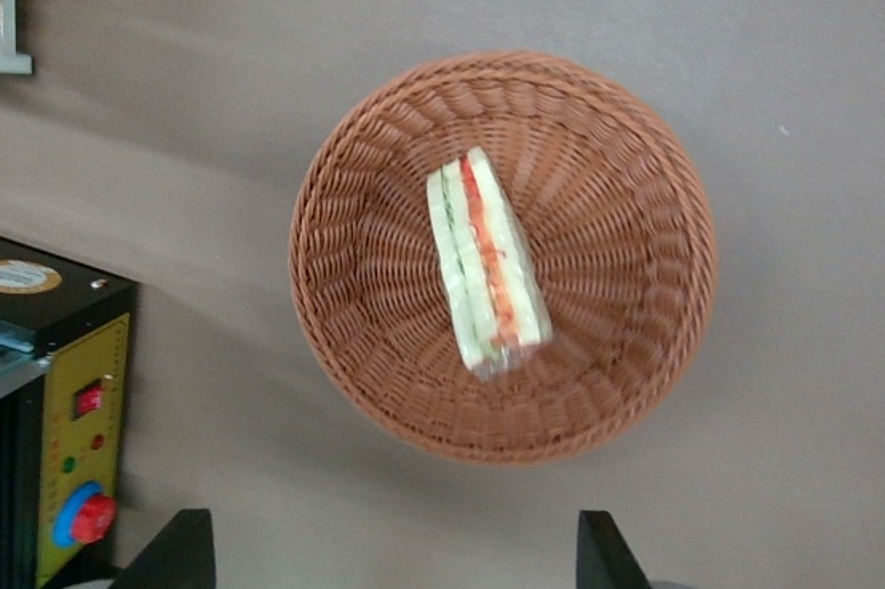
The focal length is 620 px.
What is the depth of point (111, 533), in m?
0.633
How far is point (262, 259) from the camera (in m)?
0.506
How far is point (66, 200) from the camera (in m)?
0.514
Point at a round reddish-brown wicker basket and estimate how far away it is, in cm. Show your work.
Position in the image: (599, 181)
Opposite edges: (289, 256), (714, 256)
Size in the image = 714 − 289 = 425 px
Actual size ≈ 28.9 cm
Distance from the camera = focal length × actual size / size in the image = 620 × 28.9 / 425 = 42.2 cm
